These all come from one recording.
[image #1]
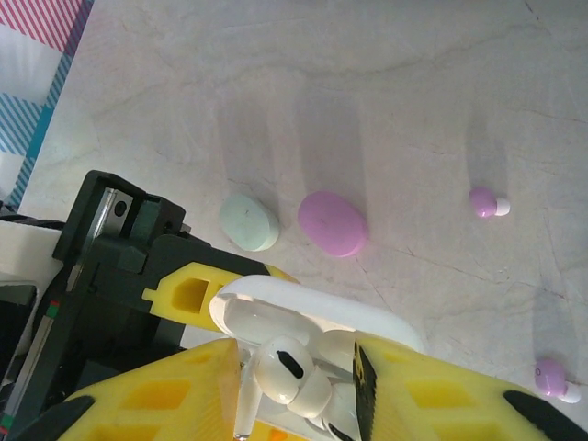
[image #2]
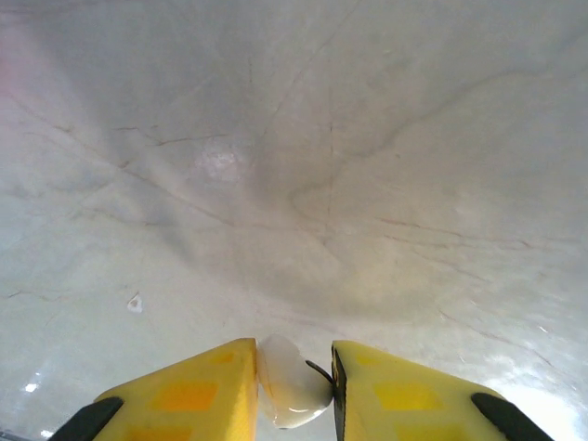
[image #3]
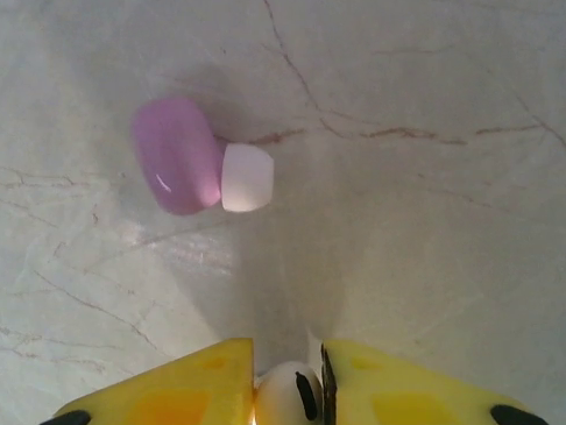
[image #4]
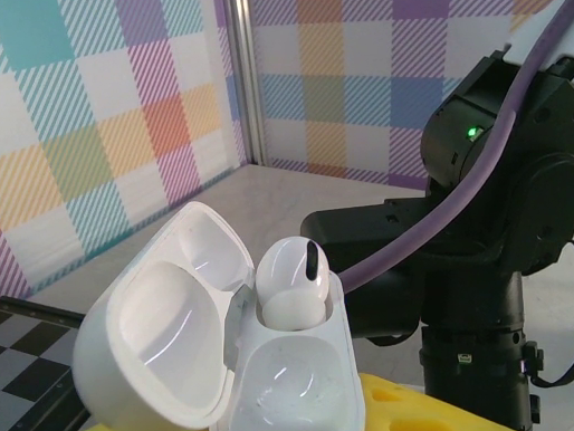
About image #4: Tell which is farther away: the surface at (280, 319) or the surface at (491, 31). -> surface at (491, 31)
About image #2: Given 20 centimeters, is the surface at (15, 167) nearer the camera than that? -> Yes
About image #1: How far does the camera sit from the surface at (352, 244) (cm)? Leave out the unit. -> 27.6
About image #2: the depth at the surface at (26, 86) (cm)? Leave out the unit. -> 8.1
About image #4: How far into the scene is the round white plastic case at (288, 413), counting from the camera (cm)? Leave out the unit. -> 5.7
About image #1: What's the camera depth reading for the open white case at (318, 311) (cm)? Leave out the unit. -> 10.5
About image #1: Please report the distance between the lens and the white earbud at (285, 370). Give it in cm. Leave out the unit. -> 10.0
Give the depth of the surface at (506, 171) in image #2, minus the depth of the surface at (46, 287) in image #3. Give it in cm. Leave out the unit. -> -4.1
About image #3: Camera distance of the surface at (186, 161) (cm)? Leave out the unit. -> 7.7
